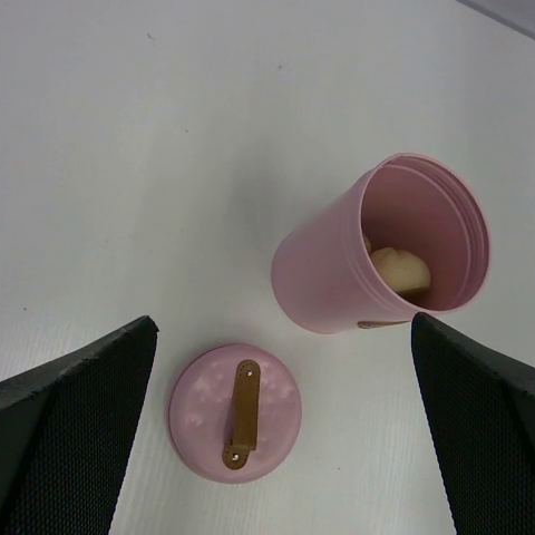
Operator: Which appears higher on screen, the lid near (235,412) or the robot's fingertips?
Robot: The robot's fingertips are higher in the shot.
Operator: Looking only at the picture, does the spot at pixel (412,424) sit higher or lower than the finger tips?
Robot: The spot at pixel (412,424) is lower in the picture.
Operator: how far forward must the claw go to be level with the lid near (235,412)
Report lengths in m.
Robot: 0.047 m along the approach axis.
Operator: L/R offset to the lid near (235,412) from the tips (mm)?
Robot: 35 mm left or so.
